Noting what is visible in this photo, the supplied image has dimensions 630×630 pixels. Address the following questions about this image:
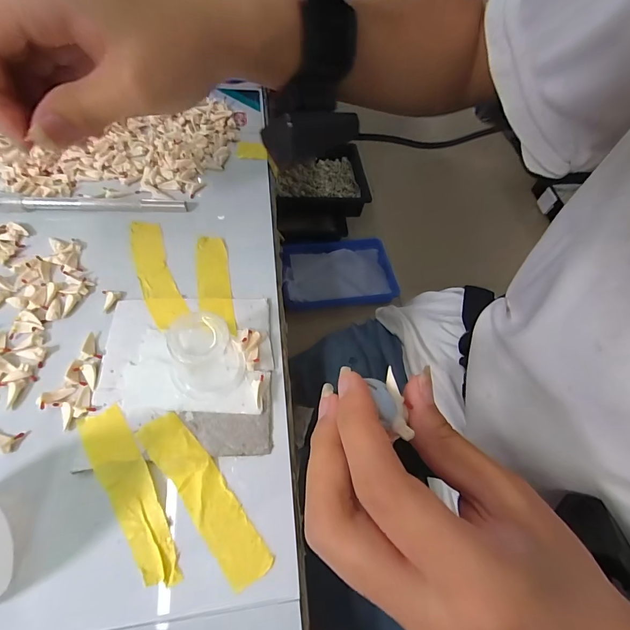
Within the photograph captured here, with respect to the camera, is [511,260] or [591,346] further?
[511,260]

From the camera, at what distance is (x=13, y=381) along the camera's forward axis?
178mm

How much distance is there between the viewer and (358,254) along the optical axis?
3.956 feet

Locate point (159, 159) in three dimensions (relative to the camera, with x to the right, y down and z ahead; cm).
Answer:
(-12.0, -12.0, 27.2)

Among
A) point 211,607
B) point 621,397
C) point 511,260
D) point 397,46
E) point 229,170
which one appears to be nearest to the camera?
point 211,607

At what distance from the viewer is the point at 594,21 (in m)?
0.194

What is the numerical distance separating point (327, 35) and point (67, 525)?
0.913ft

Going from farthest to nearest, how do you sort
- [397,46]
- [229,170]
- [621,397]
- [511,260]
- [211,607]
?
[511,260]
[229,170]
[397,46]
[621,397]
[211,607]

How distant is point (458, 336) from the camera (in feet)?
1.124

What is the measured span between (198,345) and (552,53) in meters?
0.266

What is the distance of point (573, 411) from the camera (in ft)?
0.675

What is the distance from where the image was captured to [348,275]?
1.159 metres

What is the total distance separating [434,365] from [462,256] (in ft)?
3.974

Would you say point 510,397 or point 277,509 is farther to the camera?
point 510,397

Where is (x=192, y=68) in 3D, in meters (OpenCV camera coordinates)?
(-0.058, -0.117, 0.167)

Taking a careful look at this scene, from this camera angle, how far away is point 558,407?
214mm

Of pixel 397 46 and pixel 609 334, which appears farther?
pixel 397 46

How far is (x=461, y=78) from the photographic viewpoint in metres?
0.272

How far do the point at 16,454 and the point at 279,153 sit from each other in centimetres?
21.8

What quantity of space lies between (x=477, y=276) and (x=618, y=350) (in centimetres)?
139.2

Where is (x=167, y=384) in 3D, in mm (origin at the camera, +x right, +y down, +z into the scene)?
(-77, 36, 182)

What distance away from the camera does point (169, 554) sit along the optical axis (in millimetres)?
151
